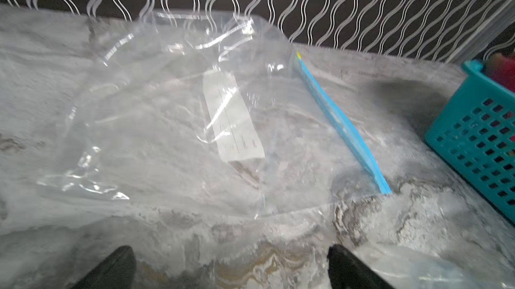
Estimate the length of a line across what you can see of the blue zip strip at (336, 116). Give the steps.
Physical size ~ 22.1 cm
Edge pixels: (300, 66), (391, 192)
Size in the image = sqrt((391 - 300)**2 + (192 - 66)**2) = 155 px
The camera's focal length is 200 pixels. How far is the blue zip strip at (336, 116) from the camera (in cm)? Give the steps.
Distance from the camera = focal length * physical size / size in the image = 200 * 22.1 / 155 = 28.5 cm
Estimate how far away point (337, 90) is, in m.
0.353
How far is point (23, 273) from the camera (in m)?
0.122
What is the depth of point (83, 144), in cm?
18.1
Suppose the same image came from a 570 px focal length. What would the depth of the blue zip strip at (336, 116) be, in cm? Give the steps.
Distance from the camera = focal length * physical size / size in the image = 570 * 22.1 / 155 = 81.3 cm
